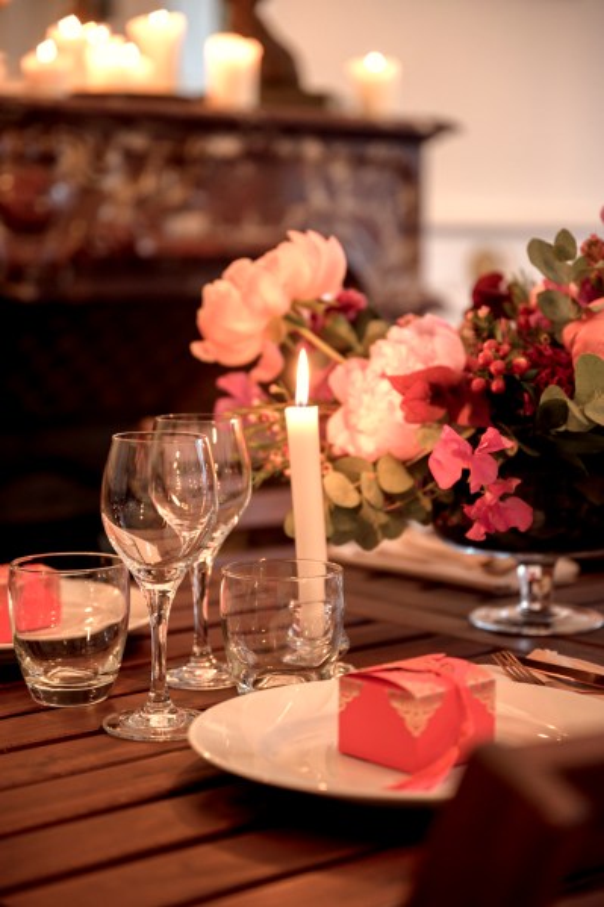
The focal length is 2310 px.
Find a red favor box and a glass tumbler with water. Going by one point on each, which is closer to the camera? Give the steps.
Red favor box: at (415, 712), depth ≈ 126.3 cm
Glass tumbler with water: at (68, 624), depth ≈ 147.2 cm
Compare the depths: 126.3 < 147.2
Answer: red favor box
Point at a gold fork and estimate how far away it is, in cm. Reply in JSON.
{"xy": [516, 668], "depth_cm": 146.3}
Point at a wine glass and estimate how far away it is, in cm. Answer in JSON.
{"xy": [156, 547], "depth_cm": 139.7}
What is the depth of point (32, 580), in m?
1.455
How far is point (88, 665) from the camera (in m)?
1.467
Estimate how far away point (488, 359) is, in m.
1.582
